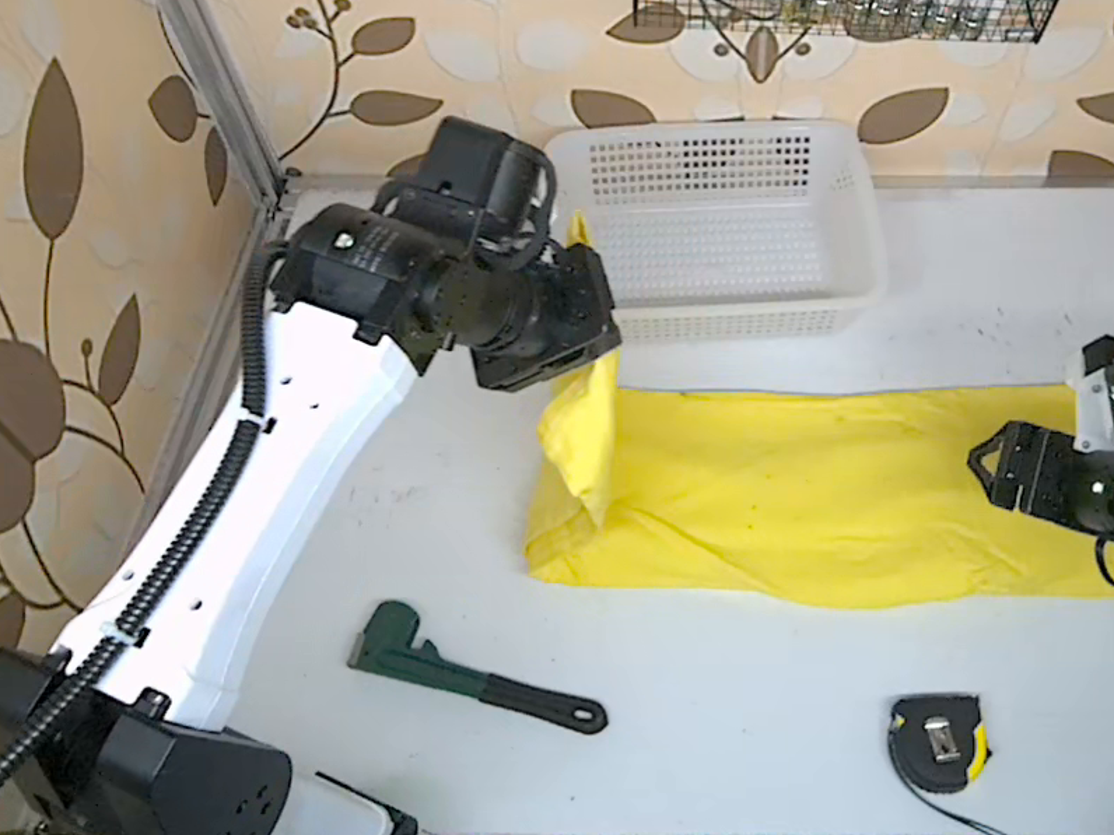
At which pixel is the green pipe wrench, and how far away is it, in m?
(392, 642), 0.867 m
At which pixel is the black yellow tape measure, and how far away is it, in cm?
(941, 744), 80.4 cm
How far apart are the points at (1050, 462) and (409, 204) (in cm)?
49.1
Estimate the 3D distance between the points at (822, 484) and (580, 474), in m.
0.310
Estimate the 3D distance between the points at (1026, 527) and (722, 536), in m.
0.272
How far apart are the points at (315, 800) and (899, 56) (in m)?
0.893
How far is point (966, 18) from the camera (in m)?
0.897
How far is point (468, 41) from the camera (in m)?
1.113
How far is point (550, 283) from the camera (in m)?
0.646
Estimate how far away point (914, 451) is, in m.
0.989
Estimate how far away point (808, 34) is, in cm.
111.7
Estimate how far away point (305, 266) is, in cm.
49.4
